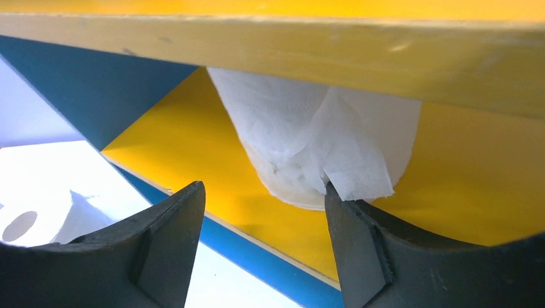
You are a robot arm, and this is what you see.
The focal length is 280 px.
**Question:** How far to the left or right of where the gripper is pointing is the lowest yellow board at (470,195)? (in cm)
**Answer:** Approximately 11.4 centimeters to the right.

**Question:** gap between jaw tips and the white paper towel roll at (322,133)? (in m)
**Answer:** Looks like 0.054 meters.

